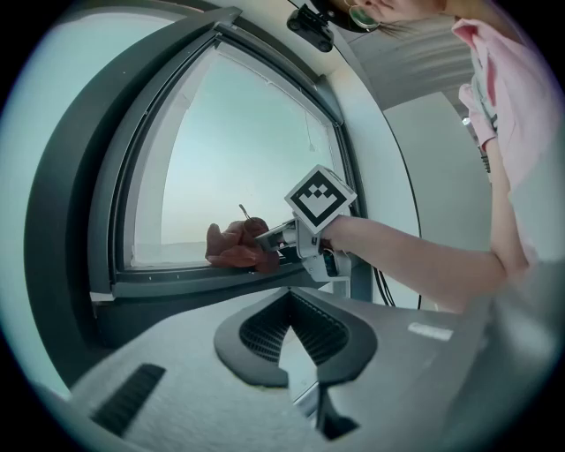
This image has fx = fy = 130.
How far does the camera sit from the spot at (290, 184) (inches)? 18.6in, roughly.
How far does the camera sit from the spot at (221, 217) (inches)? 10.6in, roughly.
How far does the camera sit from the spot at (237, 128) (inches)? 13.7in, roughly.
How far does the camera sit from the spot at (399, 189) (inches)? 22.5in, roughly.
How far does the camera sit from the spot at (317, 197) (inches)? 6.5in, roughly.
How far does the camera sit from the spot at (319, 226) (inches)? 6.6in, roughly.
